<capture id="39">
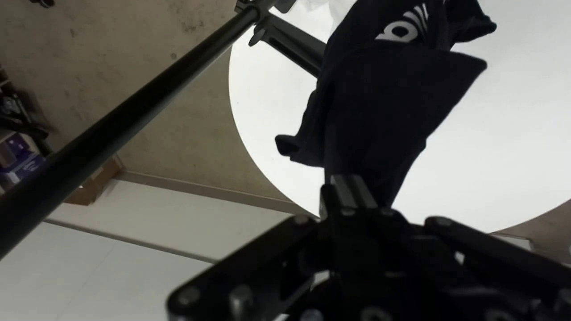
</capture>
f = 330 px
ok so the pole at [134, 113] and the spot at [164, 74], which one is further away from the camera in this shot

The spot at [164, 74]

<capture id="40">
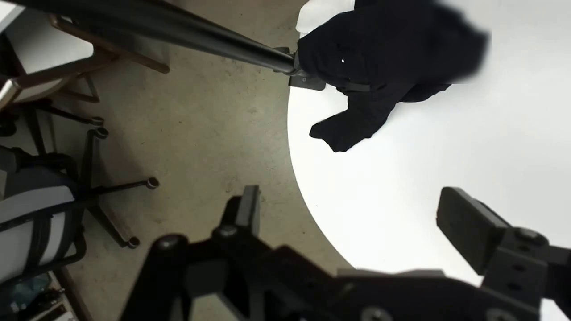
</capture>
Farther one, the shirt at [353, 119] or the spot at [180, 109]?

The spot at [180, 109]

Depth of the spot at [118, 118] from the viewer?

1787 millimeters

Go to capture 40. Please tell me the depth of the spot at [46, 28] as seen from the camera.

1119 millimeters

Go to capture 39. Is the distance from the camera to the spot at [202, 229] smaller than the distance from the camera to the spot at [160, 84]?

Nope

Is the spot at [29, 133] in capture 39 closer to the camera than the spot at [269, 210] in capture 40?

Nope

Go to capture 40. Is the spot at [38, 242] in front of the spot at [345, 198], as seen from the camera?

Nope

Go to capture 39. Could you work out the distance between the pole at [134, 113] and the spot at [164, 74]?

68 millimeters

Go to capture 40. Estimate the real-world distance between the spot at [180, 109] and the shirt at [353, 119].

1238 millimeters

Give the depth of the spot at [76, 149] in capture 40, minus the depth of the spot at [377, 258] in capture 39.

1779 millimeters

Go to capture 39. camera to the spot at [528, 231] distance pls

1882 millimeters

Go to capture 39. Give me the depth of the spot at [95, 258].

2132 millimeters

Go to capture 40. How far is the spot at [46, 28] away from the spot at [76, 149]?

928 millimeters

